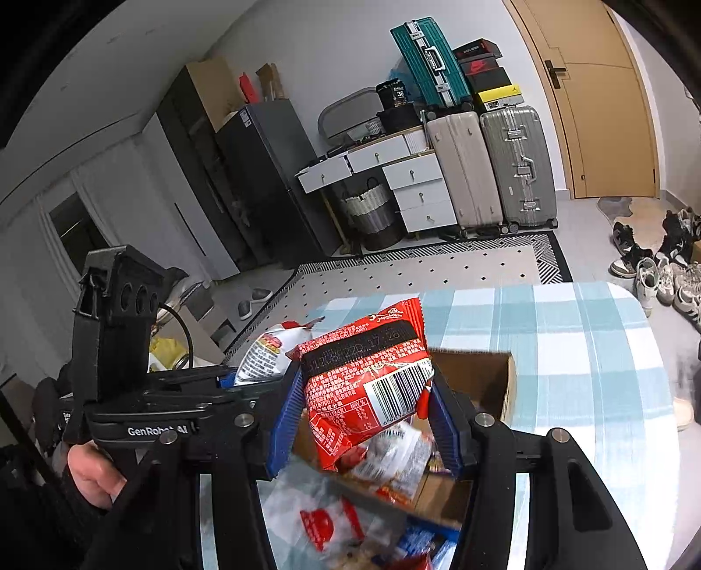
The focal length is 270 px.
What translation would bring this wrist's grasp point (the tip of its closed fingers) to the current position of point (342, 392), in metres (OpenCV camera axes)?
(-0.009, 0.000, -0.025)

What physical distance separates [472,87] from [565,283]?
153.1 cm

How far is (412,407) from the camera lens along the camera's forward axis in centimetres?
10.6

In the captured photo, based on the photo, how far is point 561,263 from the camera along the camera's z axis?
3.785ft

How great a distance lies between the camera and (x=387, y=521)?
232 millimetres

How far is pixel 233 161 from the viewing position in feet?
6.68

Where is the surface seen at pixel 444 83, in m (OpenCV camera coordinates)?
(0.484, -1.313, 1.158)

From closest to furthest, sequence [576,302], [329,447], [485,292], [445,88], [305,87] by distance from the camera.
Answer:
[329,447] < [576,302] < [485,292] < [445,88] < [305,87]

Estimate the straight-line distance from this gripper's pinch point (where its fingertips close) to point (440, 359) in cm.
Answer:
19.2

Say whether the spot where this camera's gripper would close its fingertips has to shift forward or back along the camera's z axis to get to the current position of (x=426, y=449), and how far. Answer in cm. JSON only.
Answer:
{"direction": "forward", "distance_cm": 13.4}

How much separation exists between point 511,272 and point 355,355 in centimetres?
142.1

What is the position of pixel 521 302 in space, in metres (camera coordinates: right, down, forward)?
(0.292, -0.001, 0.437)

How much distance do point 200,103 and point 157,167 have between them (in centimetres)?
139.1

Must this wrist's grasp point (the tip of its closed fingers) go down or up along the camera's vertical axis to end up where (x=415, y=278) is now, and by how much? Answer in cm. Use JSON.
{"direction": "up", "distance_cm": 18.6}

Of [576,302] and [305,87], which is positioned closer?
[576,302]

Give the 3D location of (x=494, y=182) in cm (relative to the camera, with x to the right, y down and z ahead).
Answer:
(83.0, -76.1, 143.6)

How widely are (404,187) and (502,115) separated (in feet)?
2.81

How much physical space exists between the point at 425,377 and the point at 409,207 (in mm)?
1897

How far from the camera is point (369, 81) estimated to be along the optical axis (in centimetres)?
161.5

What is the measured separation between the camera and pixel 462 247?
166.6cm

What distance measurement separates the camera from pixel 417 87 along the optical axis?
52.31 inches

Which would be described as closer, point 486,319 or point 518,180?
point 486,319

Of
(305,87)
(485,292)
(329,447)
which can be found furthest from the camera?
(305,87)

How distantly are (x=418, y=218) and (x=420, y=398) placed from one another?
6.271 ft

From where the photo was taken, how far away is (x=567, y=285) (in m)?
0.41

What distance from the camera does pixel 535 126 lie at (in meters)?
1.07

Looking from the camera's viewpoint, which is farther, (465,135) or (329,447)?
(465,135)
